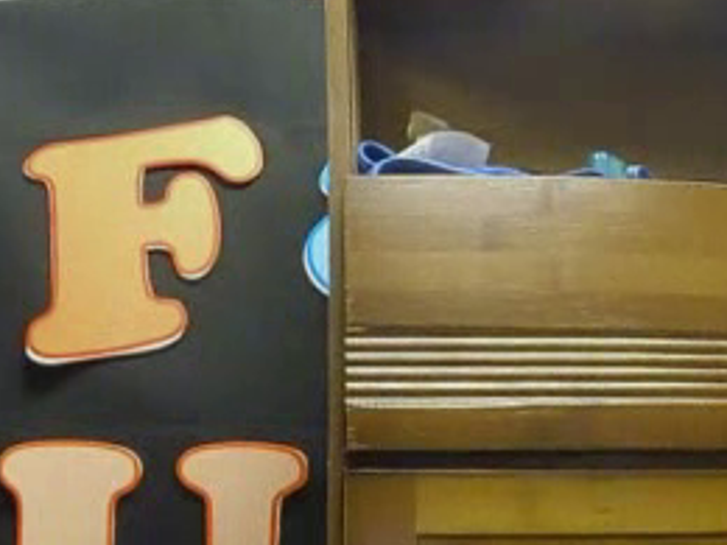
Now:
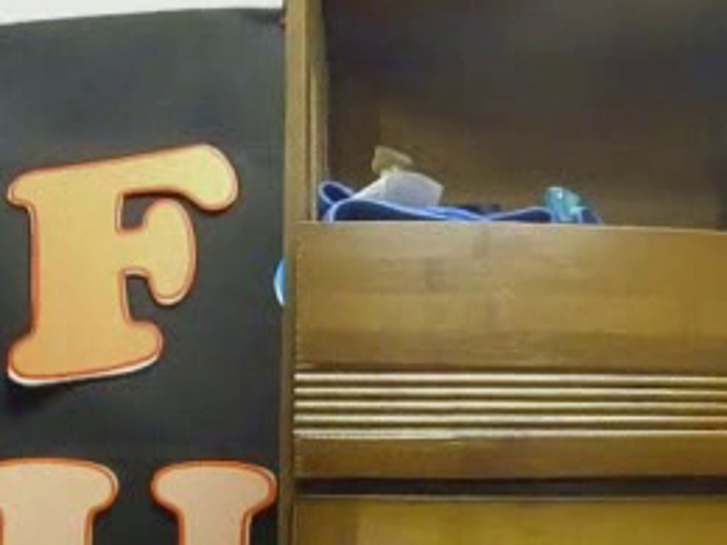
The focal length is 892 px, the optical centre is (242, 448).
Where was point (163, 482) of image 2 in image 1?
[189, 463]
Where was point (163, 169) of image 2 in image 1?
[186, 141]
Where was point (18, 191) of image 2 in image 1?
[35, 165]
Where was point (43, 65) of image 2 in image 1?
[59, 39]
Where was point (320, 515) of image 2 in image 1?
[374, 491]
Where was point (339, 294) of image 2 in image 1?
[391, 253]
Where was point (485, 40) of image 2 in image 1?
[518, 6]
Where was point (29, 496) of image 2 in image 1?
[48, 479]
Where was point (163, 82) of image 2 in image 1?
[183, 56]
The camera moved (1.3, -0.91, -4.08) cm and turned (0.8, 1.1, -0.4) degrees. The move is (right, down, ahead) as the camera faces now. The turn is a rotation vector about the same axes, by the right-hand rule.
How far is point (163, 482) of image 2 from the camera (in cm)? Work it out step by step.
Same point in image 1: (189, 463)
Lens distortion: small
Without the rotation = (189, 463) rotated by (-0.8, -1.1, 0.4) degrees = (172, 475)
Shift in x = 172 − 163 = 9 px, too small to triangulate
Depth ≈ 97.1 cm
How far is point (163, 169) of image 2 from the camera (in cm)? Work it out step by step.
Same point in image 1: (186, 141)
Lens distortion: too large to triangulate
Depth ≈ 105.0 cm
